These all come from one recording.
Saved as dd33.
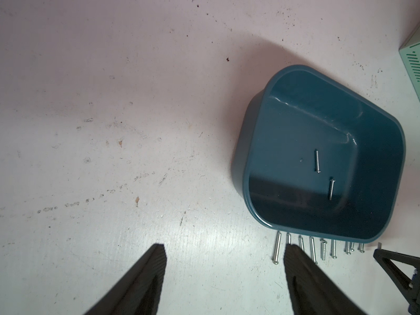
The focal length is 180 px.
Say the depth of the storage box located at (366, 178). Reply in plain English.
Somewhere near 0.268 m.
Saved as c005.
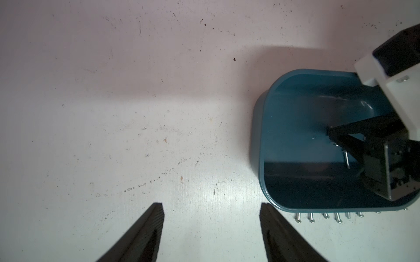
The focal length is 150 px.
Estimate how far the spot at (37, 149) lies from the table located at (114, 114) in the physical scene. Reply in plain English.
~0.115 m
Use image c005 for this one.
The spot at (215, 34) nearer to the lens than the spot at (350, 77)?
No.
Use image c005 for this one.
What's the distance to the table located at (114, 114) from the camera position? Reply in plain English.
Close to 0.215 m.
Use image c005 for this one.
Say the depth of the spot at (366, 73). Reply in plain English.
Roughly 0.165 m.
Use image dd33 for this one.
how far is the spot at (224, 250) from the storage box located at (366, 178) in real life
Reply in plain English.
They're about 0.253 m apart.
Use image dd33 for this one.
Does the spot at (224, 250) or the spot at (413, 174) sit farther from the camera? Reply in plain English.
The spot at (413, 174) is farther.
